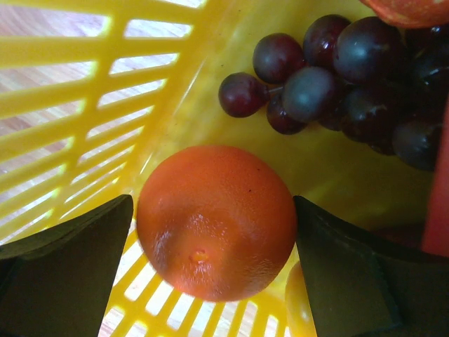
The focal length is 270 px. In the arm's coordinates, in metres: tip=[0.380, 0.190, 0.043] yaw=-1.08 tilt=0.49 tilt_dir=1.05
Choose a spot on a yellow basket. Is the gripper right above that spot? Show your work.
Yellow basket: pixel (163, 115)
Where the gripper would land: (210, 202)
Error right in the picture ≈ -0.031 m
Error up in the picture ≈ 0.042 m
Picture right, in the arm's axes = (cos(yaw), sin(yaw)) = (cos(-1.08), sin(-1.08)) = (0.471, -0.882)
Picture up, in the arm's axes = (-sin(yaw), cos(yaw)) = (0.882, 0.471)
Move = error right × picture right + error up × picture up = -0.031 × (0.471, -0.882) + 0.042 × (0.882, 0.471) = (0.022, 0.047) m
Goal = tip + move = (0.380, 0.190) + (0.022, 0.047) = (0.402, 0.237) m
Distance to move = √(0.022² + 0.047²) = 0.052 m
Lined up (within 0.02 m)? 0.052 ≥ 0.02, so no
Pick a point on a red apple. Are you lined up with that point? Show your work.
Red apple: pixel (401, 13)
Where the gripper would land: (210, 202)
Error right in the picture ≈ 0.061 m
Error up in the picture ≈ 0.087 m
Picture right, in the arm's axes = (cos(yaw), sin(yaw)) = (cos(-1.08), sin(-1.08)) = (0.471, -0.882)
Picture up, in the arm's axes = (-sin(yaw), cos(yaw)) = (0.882, 0.471)
Move = error right × picture right + error up × picture up = 0.061 × (0.471, -0.882) + 0.087 × (0.882, 0.471) = (0.105, -0.013) m
Goal = tip + move = (0.380, 0.190) + (0.105, -0.013) = (0.485, 0.177) m
Distance to move = √(0.105² + (-0.013)²) = 0.106 m
Lined up (within 0.02 m)? 0.106 ≥ 0.02, so no
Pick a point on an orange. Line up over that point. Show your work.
Orange: pixel (217, 214)
Where the gripper would land: (210, 202)
Error right in the picture ≈ 0.014 m
Error up in the picture ≈ 0.018 m (as if seen from straight overhead; perspective puts the point's pixel below the landing spot)
Picture right, in the arm's axes = (cos(yaw), sin(yaw)) = (cos(-1.08), sin(-1.08)) = (0.471, -0.882)
Picture up, in the arm's axes = (-sin(yaw), cos(yaw)) = (0.882, 0.471)
Move = error right × picture right + error up × picture up = 0.014 × (0.471, -0.882) + 0.018 × (0.882, 0.471) = (0.022, -0.004) m
Goal = tip + move = (0.380, 0.190) + (0.022, -0.004) = (0.402, 0.186) m
Distance to move = √(0.022² + (-0.004)²) = 0.022 m
Lined up to begin with (within 0.02 m)? 0.022 ≥ 0.02, so no
